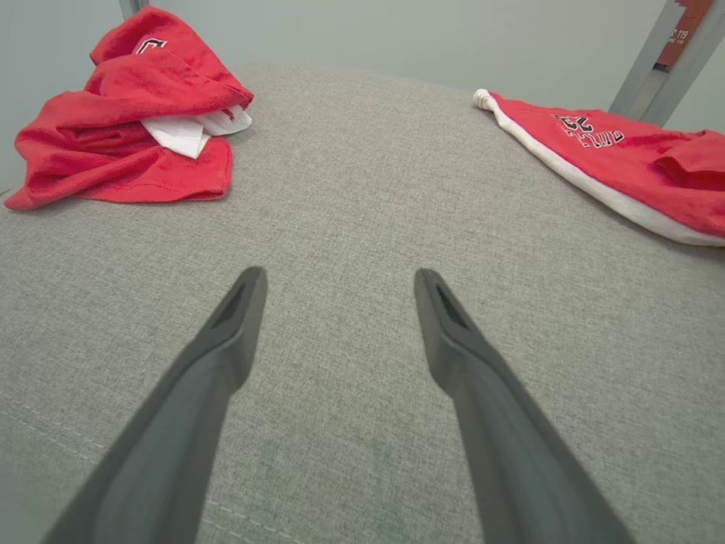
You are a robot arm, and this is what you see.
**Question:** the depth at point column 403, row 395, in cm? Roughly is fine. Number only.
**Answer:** 18

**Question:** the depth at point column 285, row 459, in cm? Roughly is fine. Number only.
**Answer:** 16

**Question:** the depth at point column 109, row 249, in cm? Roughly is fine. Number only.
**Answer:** 21

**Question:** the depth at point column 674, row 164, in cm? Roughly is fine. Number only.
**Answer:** 30

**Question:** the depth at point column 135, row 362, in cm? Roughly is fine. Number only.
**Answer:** 17

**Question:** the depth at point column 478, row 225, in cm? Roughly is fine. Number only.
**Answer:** 25

